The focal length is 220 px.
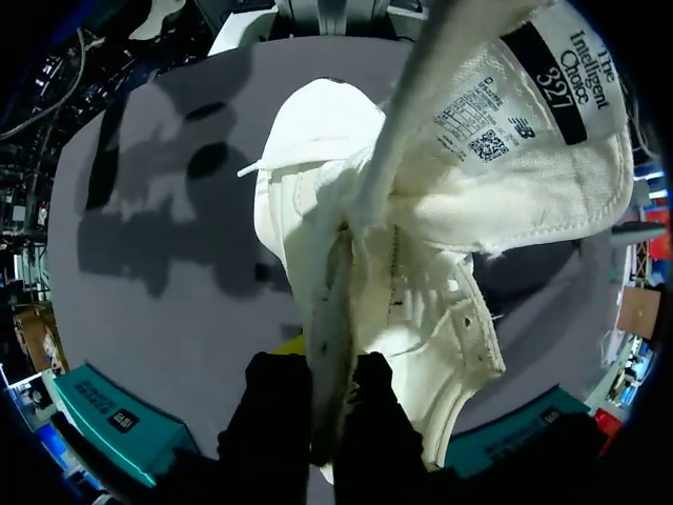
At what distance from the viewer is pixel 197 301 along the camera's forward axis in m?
0.224

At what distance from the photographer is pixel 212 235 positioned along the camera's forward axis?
222 mm

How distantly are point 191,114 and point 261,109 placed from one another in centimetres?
11.0

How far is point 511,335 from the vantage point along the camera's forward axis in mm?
216

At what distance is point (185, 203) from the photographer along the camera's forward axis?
0.222 meters

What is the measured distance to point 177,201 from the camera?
0.222 metres

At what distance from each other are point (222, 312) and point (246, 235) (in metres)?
0.092

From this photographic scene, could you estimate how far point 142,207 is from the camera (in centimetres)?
22.4

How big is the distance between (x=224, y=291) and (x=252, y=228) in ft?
0.251

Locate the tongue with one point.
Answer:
[526,159]

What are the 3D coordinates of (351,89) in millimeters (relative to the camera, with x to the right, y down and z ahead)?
(27, -193, 213)

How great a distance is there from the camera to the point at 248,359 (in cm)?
22.4

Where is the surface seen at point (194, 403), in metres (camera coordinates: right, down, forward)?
(-0.200, 0.225, 0.227)

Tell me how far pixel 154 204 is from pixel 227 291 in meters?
0.162

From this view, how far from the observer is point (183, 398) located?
0.227m
